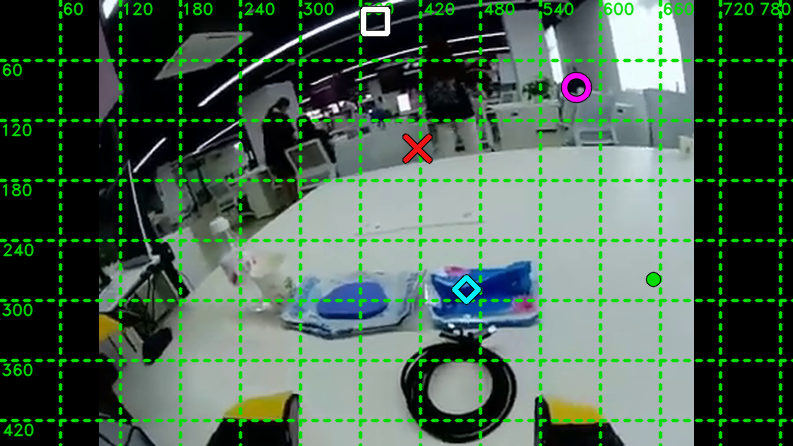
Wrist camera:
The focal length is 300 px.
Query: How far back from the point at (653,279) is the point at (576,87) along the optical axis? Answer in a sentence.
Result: That's about 209.7 centimeters.
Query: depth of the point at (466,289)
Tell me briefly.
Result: 34.8 centimeters from the camera.
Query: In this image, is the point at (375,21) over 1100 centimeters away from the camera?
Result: no
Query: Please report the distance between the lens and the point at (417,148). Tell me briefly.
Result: 128.6 centimeters.
